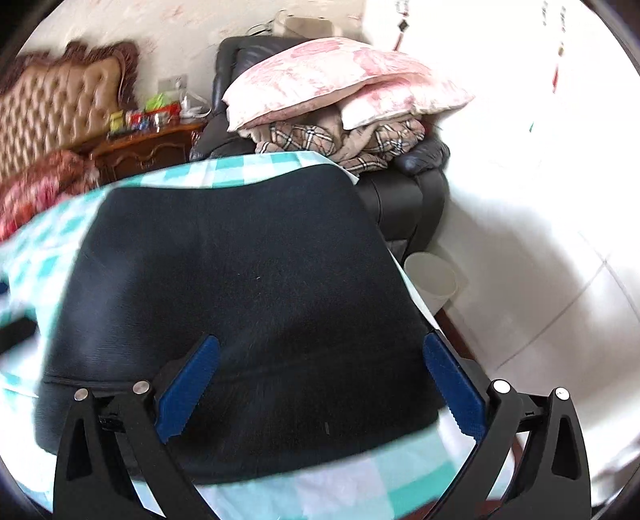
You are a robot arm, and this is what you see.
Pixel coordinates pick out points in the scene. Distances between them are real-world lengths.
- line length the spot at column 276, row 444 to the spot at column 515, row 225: 86.2 cm
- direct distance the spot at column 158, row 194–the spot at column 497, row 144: 91.0 cm
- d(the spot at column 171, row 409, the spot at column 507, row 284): 92.9 cm
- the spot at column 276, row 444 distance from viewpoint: 8.0 cm
